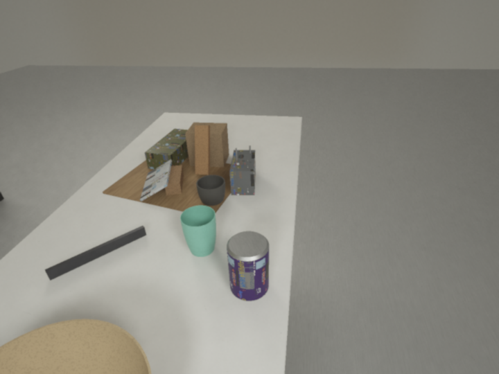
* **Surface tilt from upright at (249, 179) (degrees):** 0°
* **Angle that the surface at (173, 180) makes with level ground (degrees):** 2°
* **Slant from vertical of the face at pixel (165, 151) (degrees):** 88°
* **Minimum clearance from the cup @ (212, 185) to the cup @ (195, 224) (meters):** 0.115 metres
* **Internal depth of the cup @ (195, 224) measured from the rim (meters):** 0.084 metres
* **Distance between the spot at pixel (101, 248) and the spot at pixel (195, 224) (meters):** 0.205 metres
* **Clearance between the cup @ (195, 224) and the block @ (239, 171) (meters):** 0.176 metres
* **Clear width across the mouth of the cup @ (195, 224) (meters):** 0.069 metres
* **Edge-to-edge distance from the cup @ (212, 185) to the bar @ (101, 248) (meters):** 0.161 metres
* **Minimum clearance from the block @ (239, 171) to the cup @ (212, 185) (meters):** 0.015 metres
